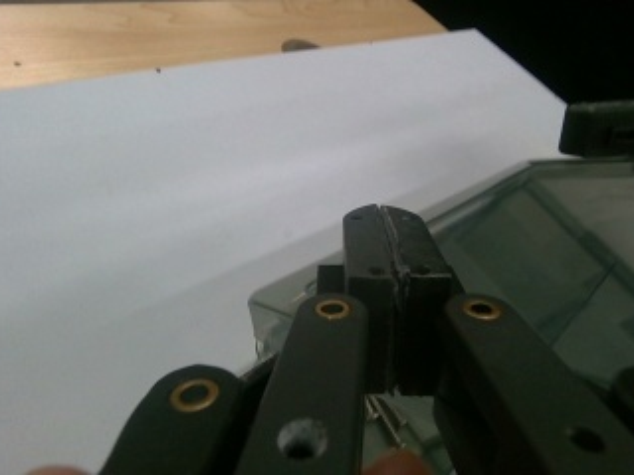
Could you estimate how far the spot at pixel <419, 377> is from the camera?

Roughly 0.085 m.

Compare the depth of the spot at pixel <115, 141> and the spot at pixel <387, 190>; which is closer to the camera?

The spot at pixel <115, 141> is the nearer one.

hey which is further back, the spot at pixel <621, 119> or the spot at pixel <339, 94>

The more distant is the spot at pixel <339, 94>.

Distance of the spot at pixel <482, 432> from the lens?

That's 0.064 m.

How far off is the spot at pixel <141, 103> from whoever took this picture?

Around 0.232 m.

